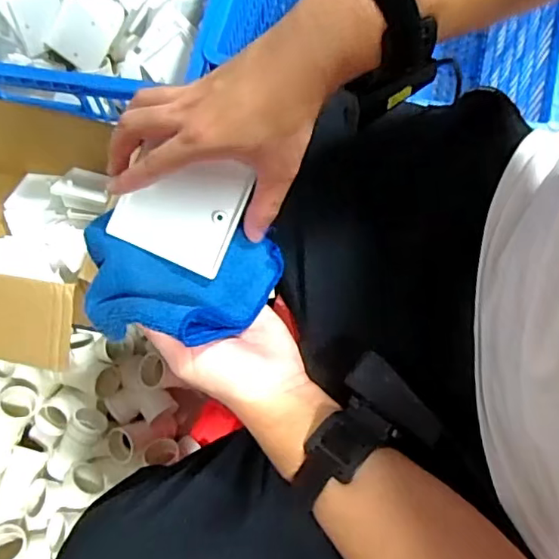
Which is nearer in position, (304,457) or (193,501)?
(304,457)

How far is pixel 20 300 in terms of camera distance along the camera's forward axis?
25.64 inches

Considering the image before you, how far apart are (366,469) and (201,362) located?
12.4 centimetres

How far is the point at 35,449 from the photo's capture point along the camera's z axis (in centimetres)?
89.4

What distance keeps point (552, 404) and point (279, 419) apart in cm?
16.4

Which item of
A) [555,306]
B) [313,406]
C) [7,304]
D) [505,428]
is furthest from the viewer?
[7,304]

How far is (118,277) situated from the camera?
1.300 feet

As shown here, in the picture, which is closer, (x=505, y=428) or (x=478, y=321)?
(x=505, y=428)

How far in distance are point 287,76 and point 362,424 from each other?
8.89 inches

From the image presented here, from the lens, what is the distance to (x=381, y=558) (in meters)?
0.31

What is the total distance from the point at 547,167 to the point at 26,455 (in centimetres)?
81.5

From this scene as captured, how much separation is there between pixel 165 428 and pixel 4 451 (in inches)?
9.46

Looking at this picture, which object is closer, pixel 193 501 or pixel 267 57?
pixel 267 57

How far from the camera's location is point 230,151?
1.170 ft

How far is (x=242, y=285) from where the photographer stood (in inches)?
16.02

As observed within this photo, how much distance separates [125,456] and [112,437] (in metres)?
0.04

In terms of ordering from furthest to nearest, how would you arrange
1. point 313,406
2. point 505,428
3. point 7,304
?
point 7,304
point 313,406
point 505,428

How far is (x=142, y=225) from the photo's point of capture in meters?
0.41

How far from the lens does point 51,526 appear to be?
796 millimetres

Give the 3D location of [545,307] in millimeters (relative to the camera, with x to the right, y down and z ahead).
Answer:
(149, 16, 313)

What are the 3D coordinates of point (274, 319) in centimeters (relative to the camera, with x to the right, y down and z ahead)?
(-0.4, 3.0, 41.0)

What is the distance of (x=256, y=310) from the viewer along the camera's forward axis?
1.322 ft

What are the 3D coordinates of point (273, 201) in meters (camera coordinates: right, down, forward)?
(-0.004, -0.054, 0.386)
